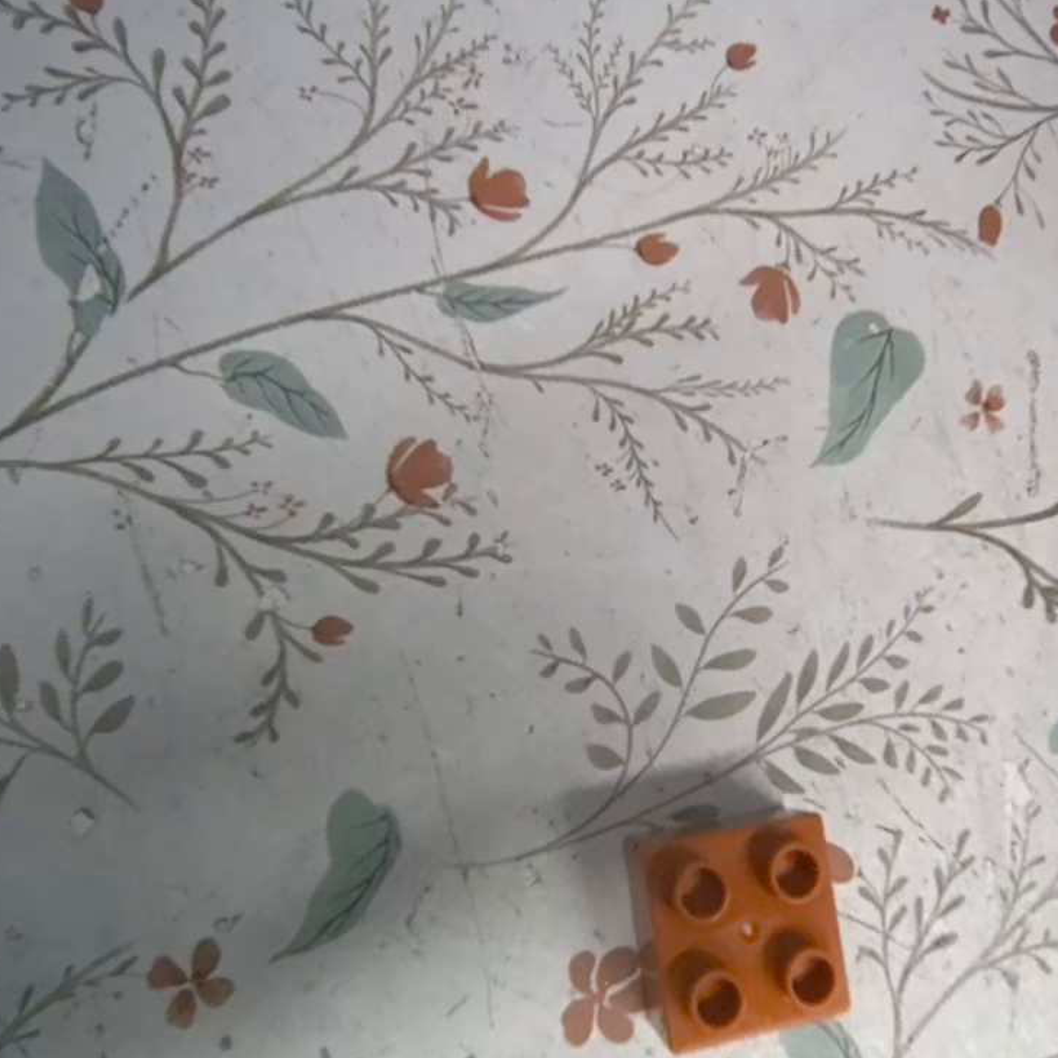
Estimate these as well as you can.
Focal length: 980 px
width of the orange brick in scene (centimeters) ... 3.3
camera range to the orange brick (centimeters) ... 16.0
